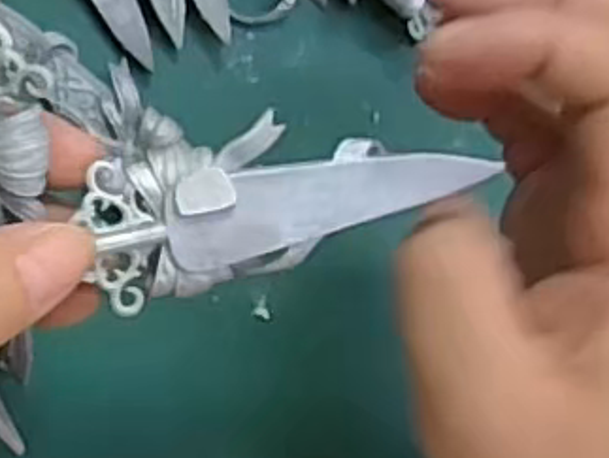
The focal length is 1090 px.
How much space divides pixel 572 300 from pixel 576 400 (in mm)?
19

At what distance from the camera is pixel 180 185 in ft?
0.696

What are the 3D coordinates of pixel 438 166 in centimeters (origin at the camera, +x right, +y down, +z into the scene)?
(2.6, -1.3, 22.5)

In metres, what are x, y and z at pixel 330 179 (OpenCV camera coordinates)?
(0.005, -0.010, 0.221)

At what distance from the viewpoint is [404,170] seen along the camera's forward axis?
0.735 ft

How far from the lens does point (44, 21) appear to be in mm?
314

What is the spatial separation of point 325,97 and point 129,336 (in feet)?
0.315

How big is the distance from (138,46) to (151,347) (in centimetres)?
8.9

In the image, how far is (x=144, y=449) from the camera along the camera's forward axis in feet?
1.044

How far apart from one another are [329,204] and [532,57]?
4.8 cm

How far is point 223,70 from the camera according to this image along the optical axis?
0.333m

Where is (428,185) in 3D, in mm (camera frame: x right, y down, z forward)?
(24, -9, 226)

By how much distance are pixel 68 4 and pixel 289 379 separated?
0.130 meters

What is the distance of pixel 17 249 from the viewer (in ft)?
0.640

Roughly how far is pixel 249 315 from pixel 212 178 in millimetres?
122

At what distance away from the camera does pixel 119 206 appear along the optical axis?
21.5 cm

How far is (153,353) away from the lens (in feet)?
1.053

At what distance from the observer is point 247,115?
1.103 feet
